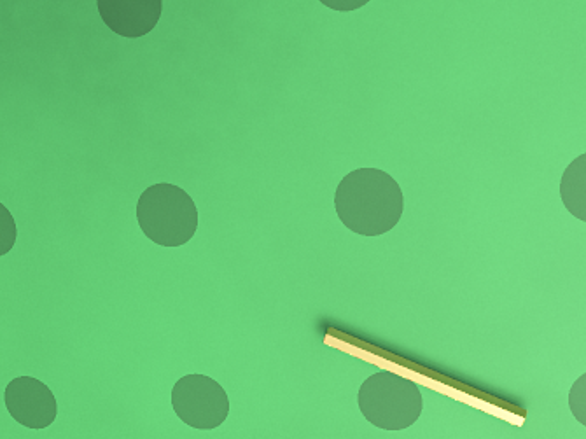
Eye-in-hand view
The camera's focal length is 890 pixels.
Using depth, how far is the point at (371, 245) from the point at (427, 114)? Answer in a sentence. A straight line from the point at (371, 245) to the point at (427, 114) would be 1.3 in long.
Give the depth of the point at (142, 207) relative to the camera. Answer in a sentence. Looking through the camera, the point at (142, 207) is about 8.5 in away.
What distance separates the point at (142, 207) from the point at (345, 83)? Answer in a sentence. The direct distance between the point at (142, 207) and the point at (345, 83) works out to 2.3 in.
